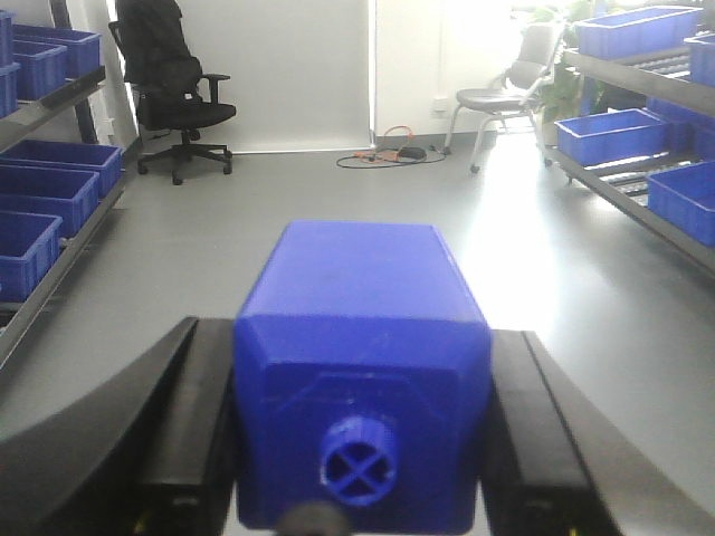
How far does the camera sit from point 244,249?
8.282 ft

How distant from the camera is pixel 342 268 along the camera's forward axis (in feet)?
0.343

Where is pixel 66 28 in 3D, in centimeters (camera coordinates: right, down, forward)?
(-127.9, -101.5, 262.4)

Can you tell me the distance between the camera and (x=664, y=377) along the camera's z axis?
162.5 centimetres

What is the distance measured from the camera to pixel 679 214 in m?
2.086

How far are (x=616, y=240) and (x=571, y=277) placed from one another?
1.421ft

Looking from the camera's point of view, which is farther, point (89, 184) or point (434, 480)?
point (89, 184)

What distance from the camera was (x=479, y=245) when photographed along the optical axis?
8.076 ft

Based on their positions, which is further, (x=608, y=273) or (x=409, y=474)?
(x=608, y=273)

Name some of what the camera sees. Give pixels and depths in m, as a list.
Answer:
- similar blue block (362, 286): 0.098 m

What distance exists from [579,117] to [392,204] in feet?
3.695

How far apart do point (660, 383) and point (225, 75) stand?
10.385 ft

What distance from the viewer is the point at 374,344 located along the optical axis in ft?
0.277

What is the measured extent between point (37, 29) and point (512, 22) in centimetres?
279.3

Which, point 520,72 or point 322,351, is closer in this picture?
point 322,351

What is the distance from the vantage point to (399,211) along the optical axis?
285.5 centimetres

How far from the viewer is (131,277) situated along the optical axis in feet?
7.645

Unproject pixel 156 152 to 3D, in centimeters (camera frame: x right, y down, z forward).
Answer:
(-124.8, -63.0, 380.1)
